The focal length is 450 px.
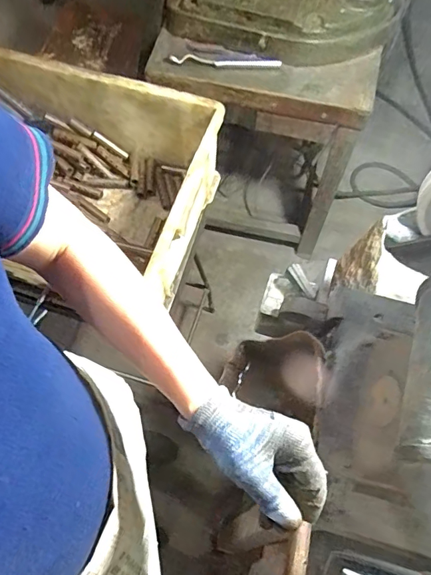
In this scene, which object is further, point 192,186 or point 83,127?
point 83,127

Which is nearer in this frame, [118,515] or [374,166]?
[118,515]

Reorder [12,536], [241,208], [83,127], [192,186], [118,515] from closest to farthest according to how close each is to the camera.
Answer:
[12,536]
[118,515]
[192,186]
[83,127]
[241,208]

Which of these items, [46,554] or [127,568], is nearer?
[46,554]

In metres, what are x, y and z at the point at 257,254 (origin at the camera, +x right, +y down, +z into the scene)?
(0.140, -0.106, 1.559)

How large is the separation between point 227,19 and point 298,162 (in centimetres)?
69.6

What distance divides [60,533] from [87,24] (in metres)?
1.459

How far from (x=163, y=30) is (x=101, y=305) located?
3.112ft

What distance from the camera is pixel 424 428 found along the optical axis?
37.3 cm

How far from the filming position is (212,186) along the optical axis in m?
0.863

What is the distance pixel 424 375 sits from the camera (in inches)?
15.82

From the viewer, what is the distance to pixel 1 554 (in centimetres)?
24.4

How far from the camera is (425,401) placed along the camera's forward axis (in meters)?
0.386

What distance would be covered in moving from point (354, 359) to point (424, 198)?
22.1cm

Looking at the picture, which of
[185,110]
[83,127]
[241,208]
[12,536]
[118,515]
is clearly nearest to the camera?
[12,536]

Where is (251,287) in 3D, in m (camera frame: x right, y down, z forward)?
(0.119, 0.005, 1.535)

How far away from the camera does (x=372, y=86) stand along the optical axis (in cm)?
107.8

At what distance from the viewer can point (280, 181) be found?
1708 millimetres

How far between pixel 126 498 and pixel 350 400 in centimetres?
34.1

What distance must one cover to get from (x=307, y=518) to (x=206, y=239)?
130.4 centimetres

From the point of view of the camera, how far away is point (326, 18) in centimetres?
104.4

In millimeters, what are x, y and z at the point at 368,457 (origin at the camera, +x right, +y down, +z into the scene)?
(188, 210, 540)

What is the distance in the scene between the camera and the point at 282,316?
0.746 meters
